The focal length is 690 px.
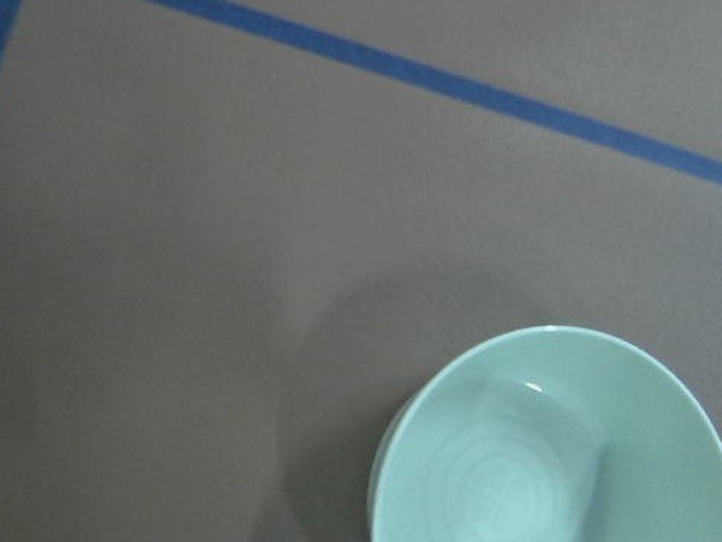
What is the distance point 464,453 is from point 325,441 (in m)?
0.048

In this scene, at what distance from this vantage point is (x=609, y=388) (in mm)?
235

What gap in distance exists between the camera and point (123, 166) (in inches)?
9.18

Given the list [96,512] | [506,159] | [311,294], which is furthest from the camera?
[506,159]

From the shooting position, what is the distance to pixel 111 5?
240 millimetres

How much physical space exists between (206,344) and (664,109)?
20.9 cm

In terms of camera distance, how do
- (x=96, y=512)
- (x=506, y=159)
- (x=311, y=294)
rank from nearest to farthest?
(x=96, y=512)
(x=311, y=294)
(x=506, y=159)

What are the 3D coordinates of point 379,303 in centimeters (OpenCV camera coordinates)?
(0.7, 1.2, 25.1)

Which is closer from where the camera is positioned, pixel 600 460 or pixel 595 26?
pixel 600 460

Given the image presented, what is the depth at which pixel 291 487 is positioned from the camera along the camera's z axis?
234 mm

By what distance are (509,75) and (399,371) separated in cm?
12.5

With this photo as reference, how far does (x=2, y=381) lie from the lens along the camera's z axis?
0.705 ft

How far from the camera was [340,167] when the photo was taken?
9.98 inches

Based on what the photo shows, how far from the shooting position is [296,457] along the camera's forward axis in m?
0.236

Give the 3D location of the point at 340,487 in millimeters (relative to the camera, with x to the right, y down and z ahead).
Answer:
(-7, 74, 238)

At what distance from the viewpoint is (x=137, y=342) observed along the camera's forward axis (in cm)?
22.7

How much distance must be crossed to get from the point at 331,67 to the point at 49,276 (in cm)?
12.5

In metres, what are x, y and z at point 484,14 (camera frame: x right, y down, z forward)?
(0.049, -0.102, 0.278)

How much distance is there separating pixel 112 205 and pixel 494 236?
0.457ft

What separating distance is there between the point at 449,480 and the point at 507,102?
0.144 meters

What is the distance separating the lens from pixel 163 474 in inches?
8.81

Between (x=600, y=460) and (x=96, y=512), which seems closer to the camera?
(x=96, y=512)

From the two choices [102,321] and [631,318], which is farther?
[631,318]
